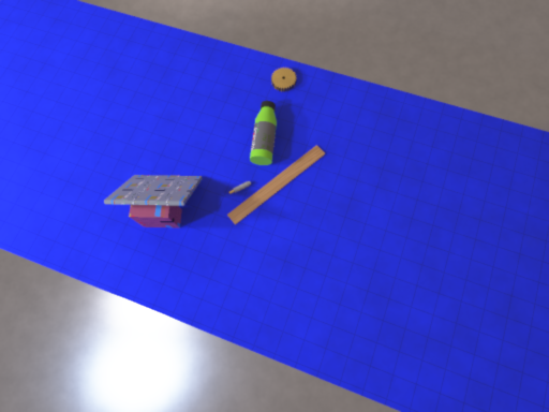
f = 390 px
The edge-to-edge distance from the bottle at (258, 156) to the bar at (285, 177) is 3 centimeters.
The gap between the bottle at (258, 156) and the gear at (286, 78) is 5 centimeters.
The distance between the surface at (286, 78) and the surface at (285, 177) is 22 centimeters.
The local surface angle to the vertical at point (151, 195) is 42°.
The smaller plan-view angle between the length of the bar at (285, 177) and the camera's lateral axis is 39°.
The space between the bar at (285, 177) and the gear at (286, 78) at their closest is 14 centimeters.
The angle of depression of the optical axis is 72°.
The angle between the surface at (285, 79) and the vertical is 90°.
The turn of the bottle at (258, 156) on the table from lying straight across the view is 84°.
